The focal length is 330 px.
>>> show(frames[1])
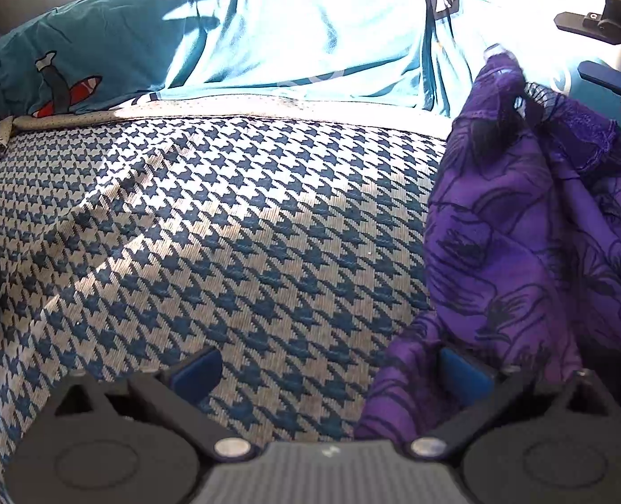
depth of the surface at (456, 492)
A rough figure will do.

The depth of the surface at (456, 492) is 0.04 m.

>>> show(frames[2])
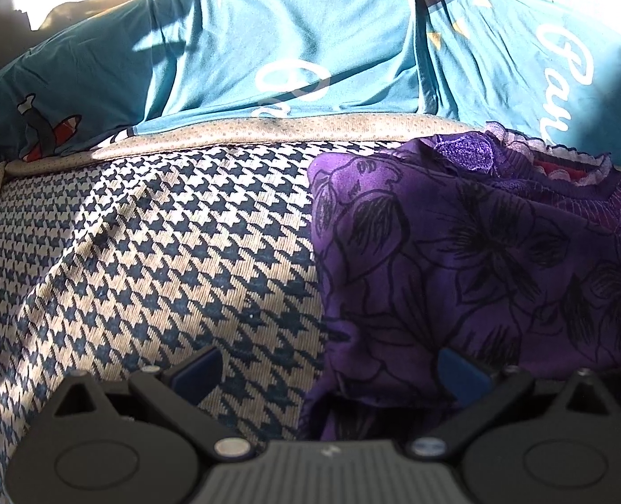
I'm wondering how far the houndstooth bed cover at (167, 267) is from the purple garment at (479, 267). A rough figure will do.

The direct distance between the purple garment at (479, 267) and the houndstooth bed cover at (167, 267) works out to 0.21 m.

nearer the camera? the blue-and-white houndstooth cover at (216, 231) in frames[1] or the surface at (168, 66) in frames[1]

Depth-wise, of the blue-and-white houndstooth cover at (216, 231) in frames[1] and the surface at (168, 66) in frames[1], the nearer is the blue-and-white houndstooth cover at (216, 231) in frames[1].

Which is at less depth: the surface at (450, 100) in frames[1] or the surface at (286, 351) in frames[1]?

The nearer to the camera, of the surface at (450, 100) in frames[1] and the surface at (286, 351) in frames[1], is the surface at (286, 351) in frames[1].

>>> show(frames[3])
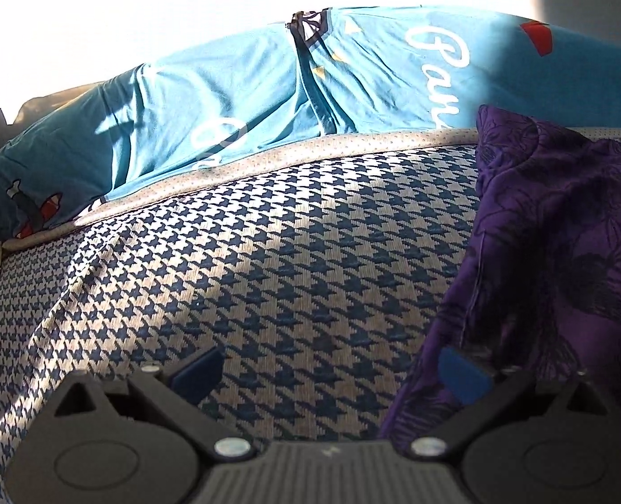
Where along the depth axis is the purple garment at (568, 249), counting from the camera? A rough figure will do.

The camera sees the purple garment at (568, 249) at a depth of 0.18 m.

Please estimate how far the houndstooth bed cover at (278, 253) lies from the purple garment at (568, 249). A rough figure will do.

Taking depth into account, the houndstooth bed cover at (278, 253) and the purple garment at (568, 249) are 0.23 m apart.

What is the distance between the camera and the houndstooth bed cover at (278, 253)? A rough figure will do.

From where the picture was taken, the houndstooth bed cover at (278, 253) is about 0.28 m away.

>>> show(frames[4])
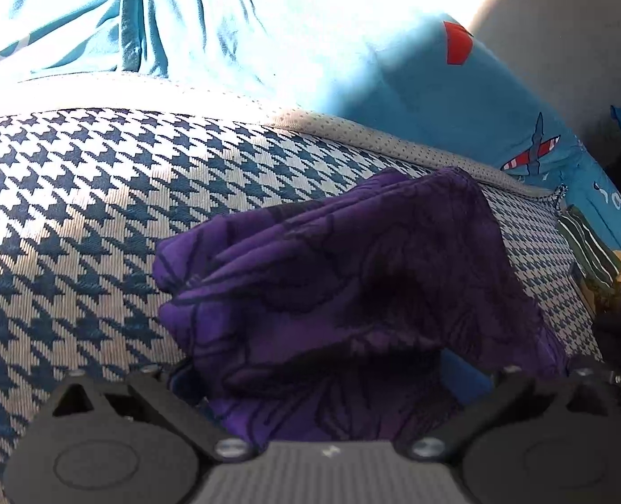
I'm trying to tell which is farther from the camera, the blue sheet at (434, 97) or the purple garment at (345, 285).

Measured from the camera, the farther of the blue sheet at (434, 97) and the purple garment at (345, 285) is the blue sheet.

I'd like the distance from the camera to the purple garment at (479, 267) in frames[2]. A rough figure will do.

In camera coordinates, the purple garment at (479, 267) in frames[2] has a depth of 0.18 m.

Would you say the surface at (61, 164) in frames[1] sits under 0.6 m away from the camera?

yes

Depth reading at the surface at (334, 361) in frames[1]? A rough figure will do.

The camera sees the surface at (334, 361) in frames[1] at a depth of 0.19 m.

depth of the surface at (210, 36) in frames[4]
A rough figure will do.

The picture puts the surface at (210, 36) in frames[4] at a depth of 0.22 m.

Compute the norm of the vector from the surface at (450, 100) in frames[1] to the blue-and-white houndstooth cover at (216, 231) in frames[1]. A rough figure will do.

The distance from the surface at (450, 100) in frames[1] to the blue-and-white houndstooth cover at (216, 231) in frames[1] is 0.30 m.

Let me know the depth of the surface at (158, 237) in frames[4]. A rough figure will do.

From the lens, the surface at (158, 237) in frames[4] is about 0.17 m away.

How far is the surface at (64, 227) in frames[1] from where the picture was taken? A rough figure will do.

Looking through the camera, the surface at (64, 227) in frames[1] is about 0.22 m away.

